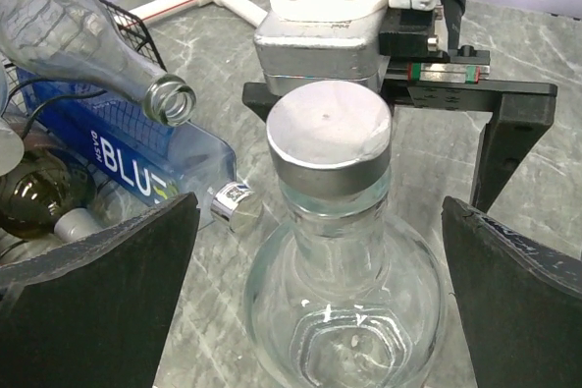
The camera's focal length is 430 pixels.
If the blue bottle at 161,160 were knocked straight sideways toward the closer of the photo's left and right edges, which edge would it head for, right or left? Left
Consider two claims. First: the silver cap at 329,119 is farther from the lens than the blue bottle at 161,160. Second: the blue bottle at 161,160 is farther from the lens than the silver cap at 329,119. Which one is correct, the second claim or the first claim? The second claim
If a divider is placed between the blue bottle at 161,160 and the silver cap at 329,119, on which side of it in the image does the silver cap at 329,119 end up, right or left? Right
